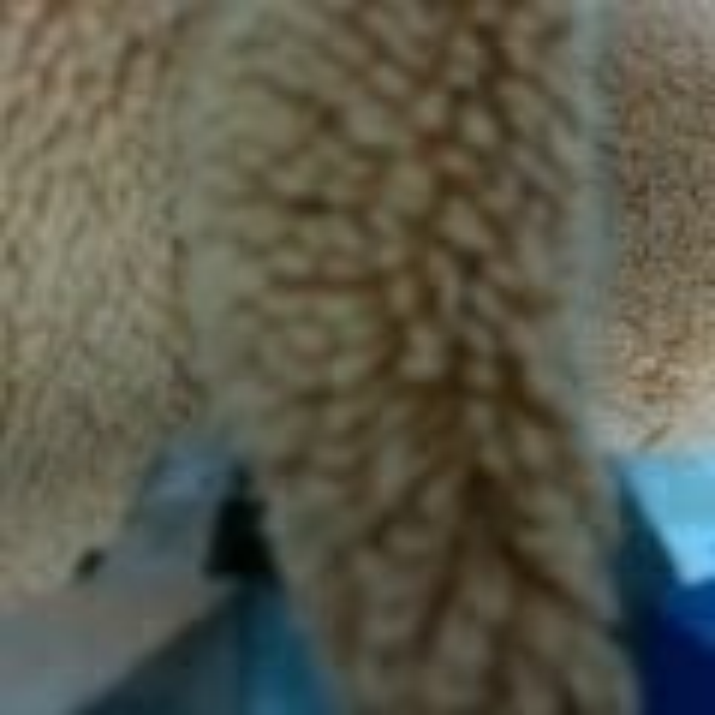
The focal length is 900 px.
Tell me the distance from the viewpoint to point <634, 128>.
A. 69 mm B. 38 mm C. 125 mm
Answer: C
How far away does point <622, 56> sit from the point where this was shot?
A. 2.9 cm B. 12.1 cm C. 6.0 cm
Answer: B
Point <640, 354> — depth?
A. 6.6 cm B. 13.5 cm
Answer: B
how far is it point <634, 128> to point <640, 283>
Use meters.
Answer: 0.022 m.
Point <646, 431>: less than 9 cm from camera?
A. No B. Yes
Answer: A
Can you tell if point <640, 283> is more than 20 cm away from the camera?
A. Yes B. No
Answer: B
